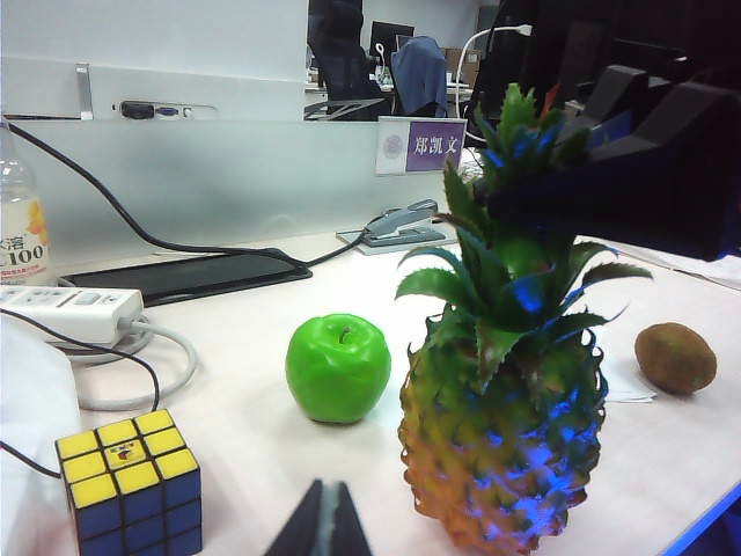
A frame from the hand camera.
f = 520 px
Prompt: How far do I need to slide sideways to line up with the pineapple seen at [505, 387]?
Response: Right by 2.5in.

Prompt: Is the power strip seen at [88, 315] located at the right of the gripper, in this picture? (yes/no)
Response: No.

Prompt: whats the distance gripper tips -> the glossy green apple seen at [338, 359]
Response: 10.7in.

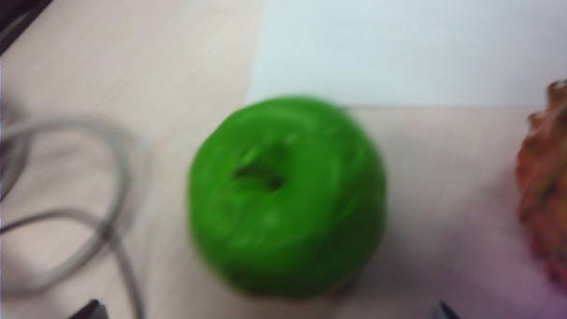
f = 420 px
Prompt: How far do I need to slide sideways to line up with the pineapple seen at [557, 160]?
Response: Right by 3.4in.

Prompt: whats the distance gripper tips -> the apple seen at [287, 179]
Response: 2.3in.

